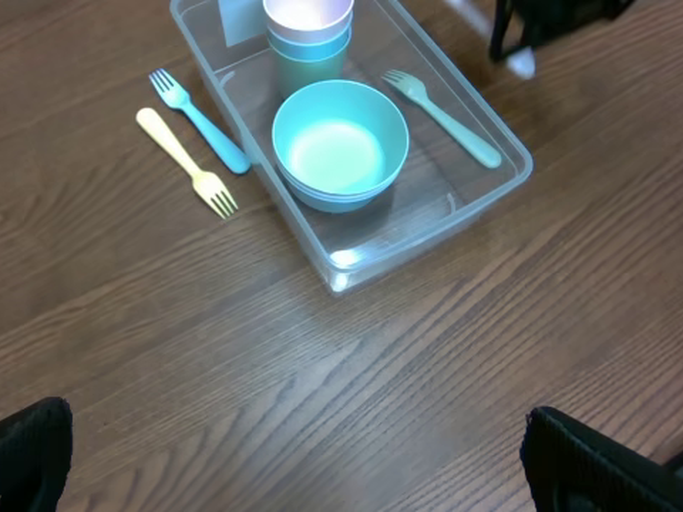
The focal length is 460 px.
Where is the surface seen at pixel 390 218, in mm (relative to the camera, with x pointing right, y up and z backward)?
(46, 36, -452)

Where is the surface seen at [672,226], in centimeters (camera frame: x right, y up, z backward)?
(31.4, 2.8, -46.8)

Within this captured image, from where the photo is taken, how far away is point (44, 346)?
38.4 cm

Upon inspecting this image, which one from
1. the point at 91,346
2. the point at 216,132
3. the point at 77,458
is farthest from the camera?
the point at 216,132

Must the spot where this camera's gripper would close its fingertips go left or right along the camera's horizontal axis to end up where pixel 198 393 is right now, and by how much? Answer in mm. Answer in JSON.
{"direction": "left", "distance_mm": 111}

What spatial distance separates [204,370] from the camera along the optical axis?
38.7 cm

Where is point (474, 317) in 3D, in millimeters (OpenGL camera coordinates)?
(117, -55, -422)

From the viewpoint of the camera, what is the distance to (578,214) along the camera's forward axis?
468 millimetres

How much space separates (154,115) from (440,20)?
13.66 inches

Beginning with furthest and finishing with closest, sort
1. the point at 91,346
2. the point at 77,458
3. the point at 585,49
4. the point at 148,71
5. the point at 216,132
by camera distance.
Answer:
the point at 585,49, the point at 148,71, the point at 216,132, the point at 91,346, the point at 77,458

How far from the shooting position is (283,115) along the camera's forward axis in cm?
41.4

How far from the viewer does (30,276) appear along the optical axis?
1.332 feet

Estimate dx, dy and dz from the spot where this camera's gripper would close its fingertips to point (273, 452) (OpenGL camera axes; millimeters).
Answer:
(-45, -125, -273)

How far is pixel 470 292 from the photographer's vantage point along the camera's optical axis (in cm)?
43.1

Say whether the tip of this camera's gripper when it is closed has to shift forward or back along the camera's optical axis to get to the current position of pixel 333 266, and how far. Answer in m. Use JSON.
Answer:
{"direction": "forward", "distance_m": 0.232}

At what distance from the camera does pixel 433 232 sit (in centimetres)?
33.9

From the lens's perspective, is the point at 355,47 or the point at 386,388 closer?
the point at 386,388

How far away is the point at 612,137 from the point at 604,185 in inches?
2.42

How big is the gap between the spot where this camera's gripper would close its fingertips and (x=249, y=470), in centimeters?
30.7

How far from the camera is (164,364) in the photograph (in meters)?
0.386

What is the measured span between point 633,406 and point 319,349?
265mm

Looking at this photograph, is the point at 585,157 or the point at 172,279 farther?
the point at 585,157

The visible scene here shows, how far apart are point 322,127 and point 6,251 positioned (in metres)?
0.328

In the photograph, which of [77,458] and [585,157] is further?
[585,157]

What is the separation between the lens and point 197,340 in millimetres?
396

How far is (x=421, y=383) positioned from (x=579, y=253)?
19.7 centimetres

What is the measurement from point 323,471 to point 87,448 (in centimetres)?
19.3
